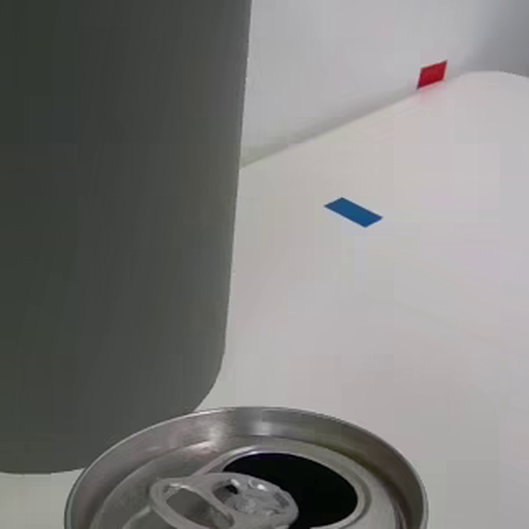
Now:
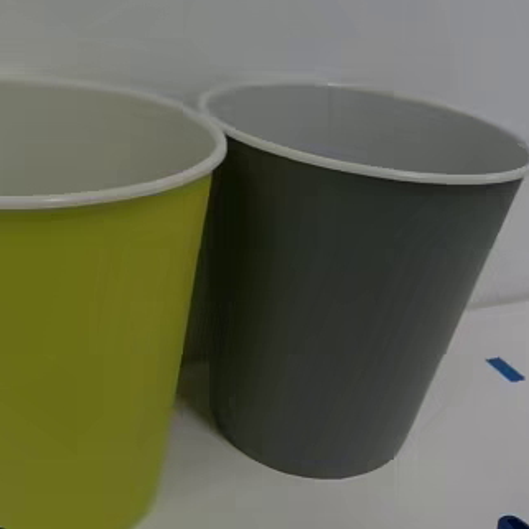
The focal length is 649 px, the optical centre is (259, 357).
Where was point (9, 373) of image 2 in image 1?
out of view
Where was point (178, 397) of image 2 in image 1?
out of view
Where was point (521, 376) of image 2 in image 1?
[377, 217]
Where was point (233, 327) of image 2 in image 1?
out of view
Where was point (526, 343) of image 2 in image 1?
[374, 171]
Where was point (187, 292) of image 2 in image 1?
out of view
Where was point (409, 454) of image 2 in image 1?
[235, 377]
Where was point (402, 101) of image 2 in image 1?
out of view
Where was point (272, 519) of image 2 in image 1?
out of view
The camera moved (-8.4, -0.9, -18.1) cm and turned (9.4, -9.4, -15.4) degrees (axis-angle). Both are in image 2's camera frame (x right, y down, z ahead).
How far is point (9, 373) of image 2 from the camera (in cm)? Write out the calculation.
Same point in image 1: out of view, so can't triangulate
Depth: about 28.5 cm
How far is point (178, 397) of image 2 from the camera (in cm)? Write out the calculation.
Same point in image 1: out of view, so can't triangulate
Depth: about 52.0 cm
